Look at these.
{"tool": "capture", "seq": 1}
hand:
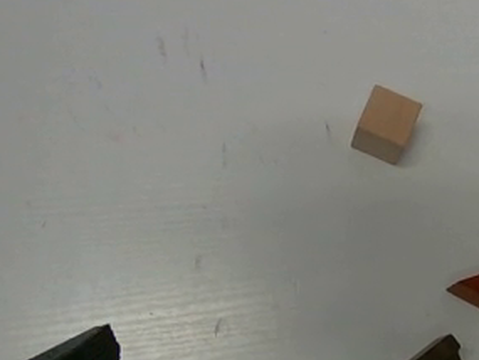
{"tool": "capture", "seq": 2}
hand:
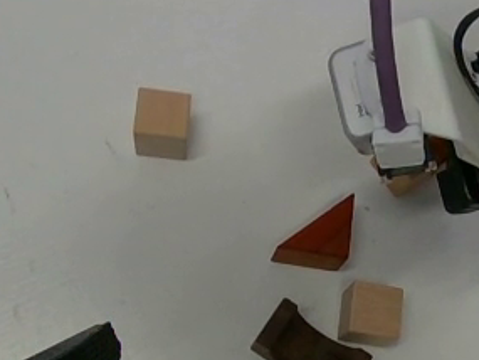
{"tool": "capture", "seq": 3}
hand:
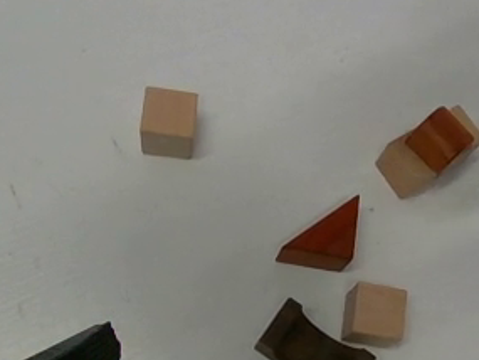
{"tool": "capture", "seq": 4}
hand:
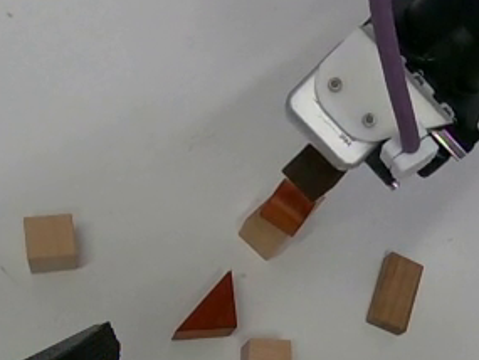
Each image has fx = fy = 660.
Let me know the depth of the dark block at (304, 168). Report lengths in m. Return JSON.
{"estimate_m": 0.417}
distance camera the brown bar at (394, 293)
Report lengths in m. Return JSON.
{"estimate_m": 0.497}
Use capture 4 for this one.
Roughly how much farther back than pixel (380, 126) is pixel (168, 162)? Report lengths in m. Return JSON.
{"estimate_m": 0.256}
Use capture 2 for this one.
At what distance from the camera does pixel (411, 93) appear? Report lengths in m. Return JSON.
{"estimate_m": 0.257}
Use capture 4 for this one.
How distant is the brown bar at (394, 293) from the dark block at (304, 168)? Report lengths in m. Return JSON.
{"estimate_m": 0.146}
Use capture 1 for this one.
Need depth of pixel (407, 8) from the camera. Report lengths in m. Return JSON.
{"estimate_m": 0.433}
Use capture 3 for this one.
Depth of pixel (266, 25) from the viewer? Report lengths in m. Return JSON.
{"estimate_m": 0.464}
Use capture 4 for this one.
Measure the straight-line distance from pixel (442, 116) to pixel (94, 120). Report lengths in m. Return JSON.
{"estimate_m": 0.302}
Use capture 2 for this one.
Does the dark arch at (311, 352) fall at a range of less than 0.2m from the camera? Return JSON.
{"estimate": false}
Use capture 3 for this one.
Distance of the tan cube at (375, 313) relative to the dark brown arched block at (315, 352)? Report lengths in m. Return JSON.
{"estimate_m": 0.042}
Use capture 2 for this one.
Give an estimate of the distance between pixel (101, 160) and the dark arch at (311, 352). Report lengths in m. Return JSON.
{"estimate_m": 0.170}
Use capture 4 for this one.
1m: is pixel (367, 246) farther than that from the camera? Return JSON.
{"estimate": false}
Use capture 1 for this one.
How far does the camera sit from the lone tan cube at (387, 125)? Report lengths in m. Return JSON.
{"estimate_m": 0.374}
